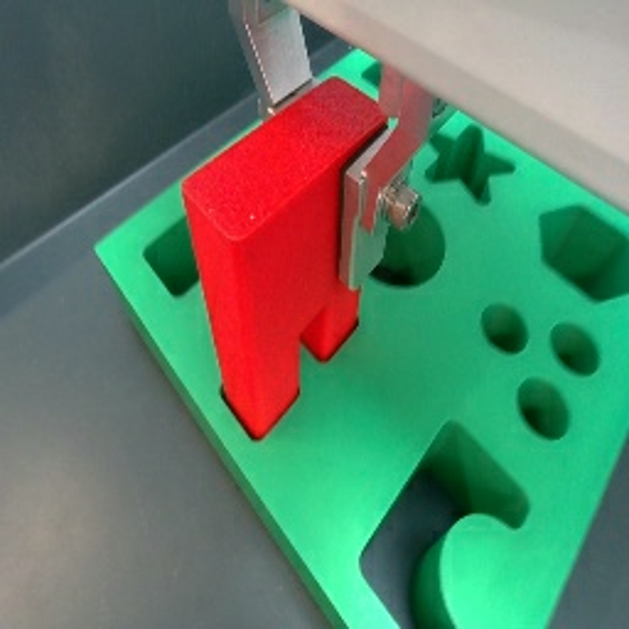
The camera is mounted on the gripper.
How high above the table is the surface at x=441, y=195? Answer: 2.0 inches
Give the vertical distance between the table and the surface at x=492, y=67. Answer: 6.5 inches
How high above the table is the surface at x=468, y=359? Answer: 1.9 inches
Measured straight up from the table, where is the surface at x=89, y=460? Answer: 0.0 inches
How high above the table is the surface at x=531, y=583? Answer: 1.9 inches
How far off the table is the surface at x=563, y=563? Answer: 1.9 inches
